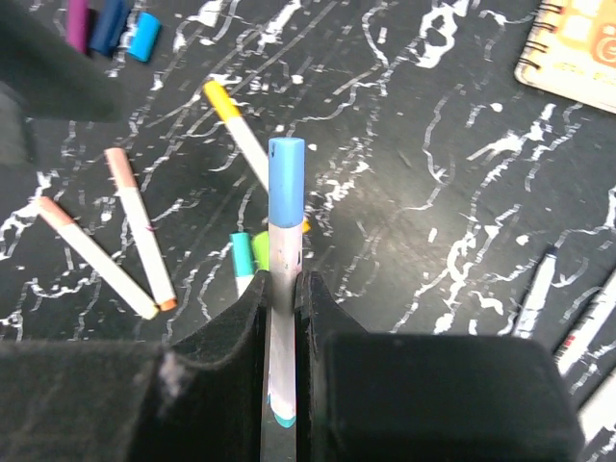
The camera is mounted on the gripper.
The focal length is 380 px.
What's the actual width across the light-blue cap at (x=285, y=154), in millimeters? Just the number.
12

longest dimension the light-blue cap at (x=285, y=154)
Give it in millimeters. Just the number.
30

How far off is the spiral notebook at (x=568, y=60) from the green cap at (x=257, y=238), in millimeters? Just the number.
228

Which is further off, the light-blue cap at (x=285, y=154) or the spiral notebook?
spiral notebook

